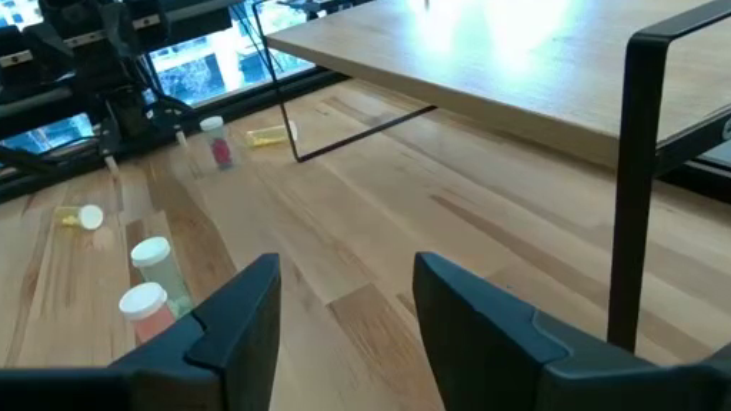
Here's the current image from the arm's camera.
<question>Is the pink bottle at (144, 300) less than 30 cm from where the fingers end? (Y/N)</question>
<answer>Y</answer>
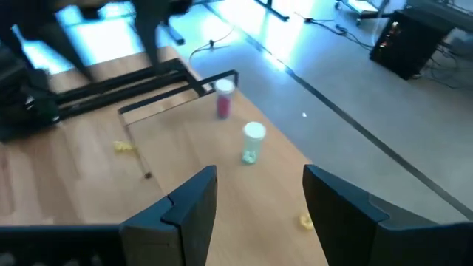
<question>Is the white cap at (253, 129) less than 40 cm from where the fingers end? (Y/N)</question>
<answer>Y</answer>
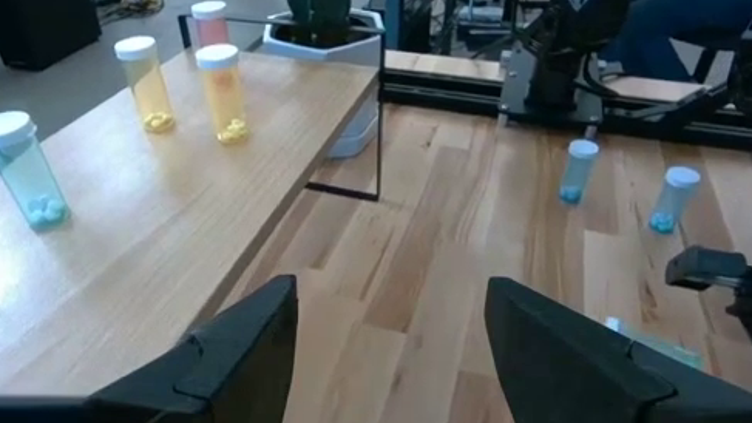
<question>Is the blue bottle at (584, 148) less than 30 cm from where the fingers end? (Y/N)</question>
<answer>N</answer>
